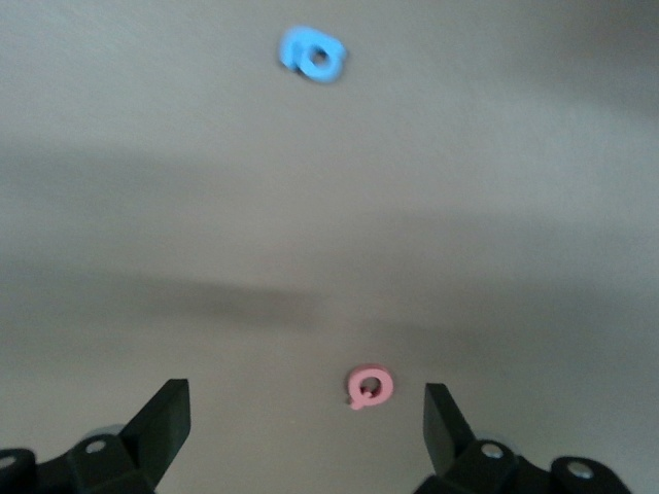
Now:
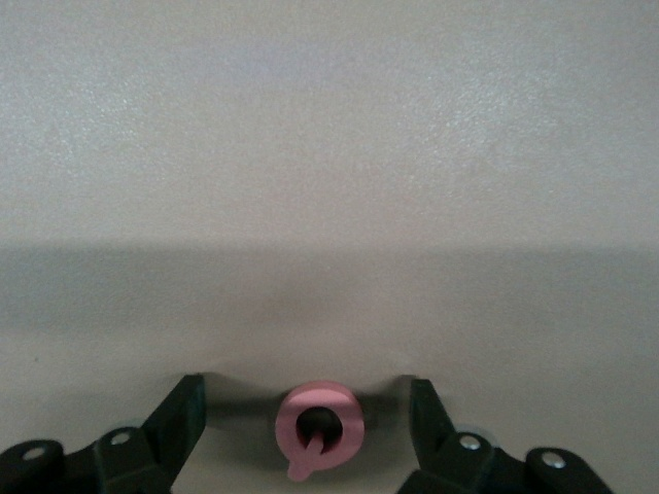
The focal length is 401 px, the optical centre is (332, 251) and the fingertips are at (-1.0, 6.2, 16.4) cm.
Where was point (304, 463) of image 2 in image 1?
[361, 401]
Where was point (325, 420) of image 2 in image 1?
[372, 382]
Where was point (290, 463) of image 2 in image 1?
[355, 401]
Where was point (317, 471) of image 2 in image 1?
[366, 406]
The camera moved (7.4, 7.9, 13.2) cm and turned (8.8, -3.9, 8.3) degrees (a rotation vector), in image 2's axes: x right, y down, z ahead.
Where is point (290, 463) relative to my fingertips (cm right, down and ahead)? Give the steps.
In image 1: (355, 401)
Lens distortion: small
Without the rotation = (355, 401) rotated by (-8.8, 3.9, -8.3) degrees = (413, 470)
Disparity in x = 413 - 290 = 123 px
Pixels from centre = 413 - 332 = 81 px
Depth = (focal length * move right - pixels from centre * move ahead) / disparity = (401 * 7.4 - 81 * 13.2) / 123 = (2967.4 - 1069.2) / 123 = 1898.2 / 123 = 15.4 cm
Right of the camera = (x - centre x) * depth / focal length = (290 - 332) * 15.4 / 401 = -1.6 cm
Down from the camera = (y - centre y) * depth / focal length = (463 - 251) * 15.4 / 401 = 8.1 cm
From the fingertips = (right, down, depth) - fingertips = (-1.6, 8.1, 15.4) - (-1.0, 6.2, 16.4) = (-0.6, 1.9, -1.0) cm
Between the fingers? no
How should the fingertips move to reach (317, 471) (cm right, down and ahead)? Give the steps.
In image 1: (366, 406)
Lens distortion: small
Without the rotation = (366, 406) rotated by (-8.8, 3.9, -8.3) degrees = (426, 474)
Disparity in x = 426 - 317 = 109 px
Pixels from centre = 426 - 332 = 94 px
Depth = (focal length * move right - pixels from centre * move ahead) / disparity = (401 * 7.4 - 94 * 13.2) / 109 = (2967.4 - 1240.8) / 109 = 1726.6 / 109 = 15.8 cm
Right of the camera = (x - centre x) * depth / focal length = (317 - 332) * 15.8 / 401 = -0.6 cm
Down from the camera = (y - centre y) * depth / focal length = (471 - 251) * 15.8 / 401 = 8.7 cm
From the fingertips = (right, down, depth) - fingertips = (-0.6, 8.7, 15.8) - (-1.0, 6.2, 16.4) = (0.4, 2.5, -0.6) cm
Between the fingers? no
